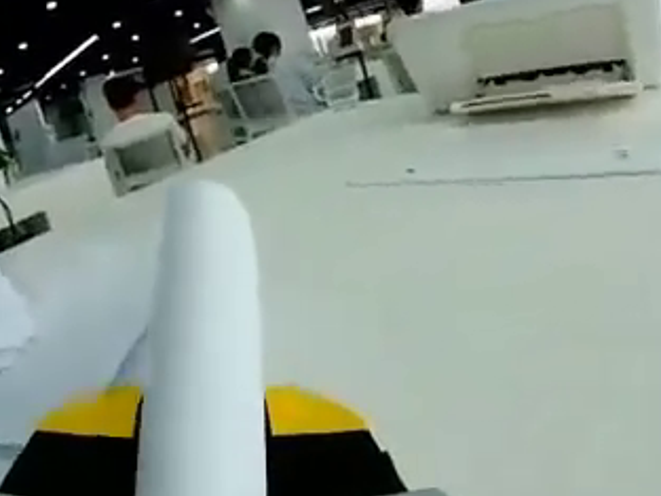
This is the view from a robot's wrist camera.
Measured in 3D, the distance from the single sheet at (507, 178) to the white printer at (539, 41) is 329 millimetres.
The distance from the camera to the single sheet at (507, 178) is 334 millimetres.
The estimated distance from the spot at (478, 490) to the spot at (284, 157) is 570 millimetres.
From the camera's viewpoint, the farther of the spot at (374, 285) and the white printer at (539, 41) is the white printer at (539, 41).
